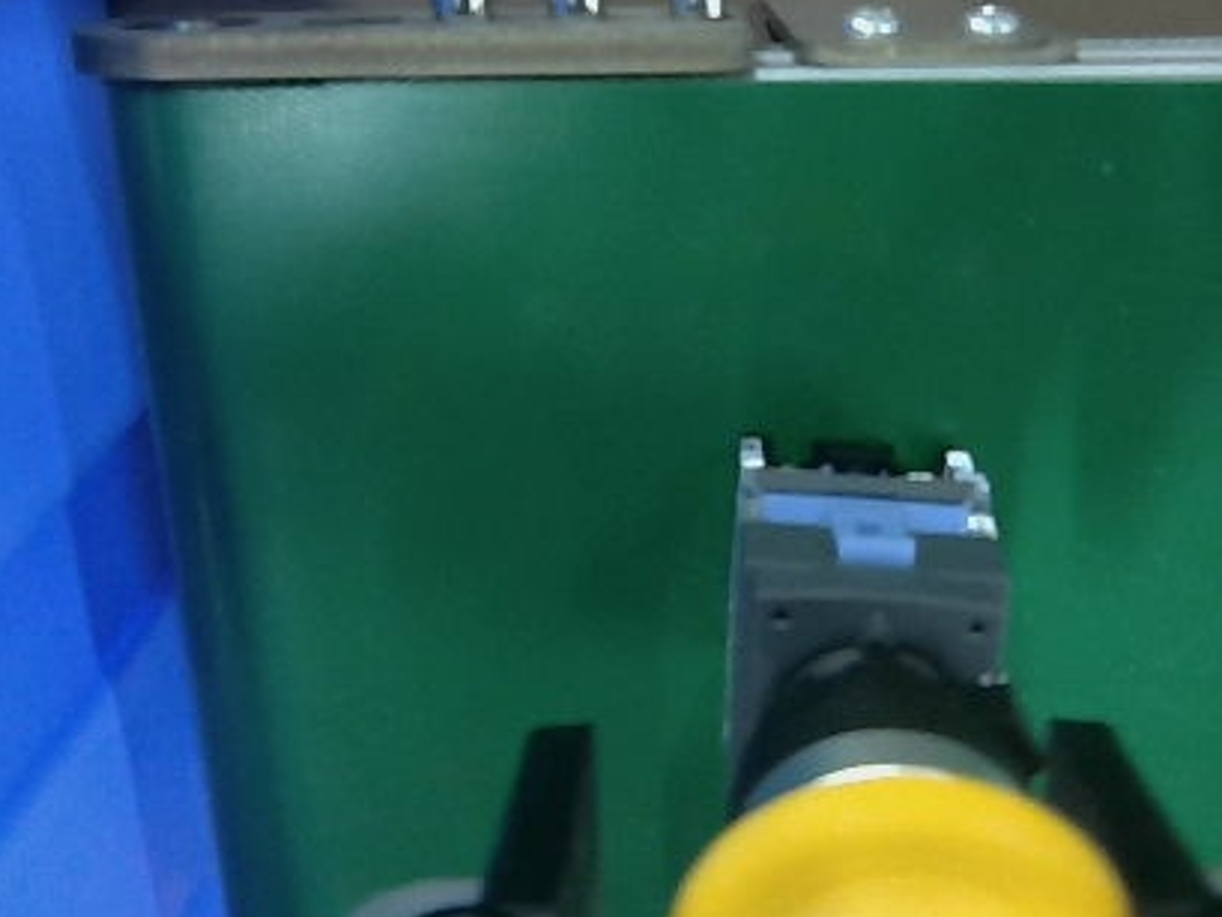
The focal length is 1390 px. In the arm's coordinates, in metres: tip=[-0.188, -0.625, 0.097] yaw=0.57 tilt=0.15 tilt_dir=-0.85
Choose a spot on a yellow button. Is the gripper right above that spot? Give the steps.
Yellow button: at (909, 897)
Going straight down, the gripper lands at: (793, 666)
Gap right in the picture ≈ 0.005 m
Gap up in the picture ≈ 0.015 m (measured parallel to the ground, though from here the point appears below the landing spot)
Picture right, in the arm's axes = (cos(yaw), sin(yaw)) = (cos(0.57), sin(0.57)) = (0.842, 0.540)
Picture up, in the arm's axes = (-sin(yaw), cos(yaw)) = (-0.540, 0.842)
Move = gap right × picture right + gap up × picture up = 0.005 × (0.842, 0.540) + 0.015 × (-0.540, 0.842) = (-0.004, 0.015) m
Goal = tip + move = (-0.188, -0.625) + (-0.004, 0.015) = (-0.192, -0.610) m
Length of the move = √((-0.004)² + 0.015²) = 0.016 m
Lined up (within 0.02 m)? 0.016 < 0.02, so yes
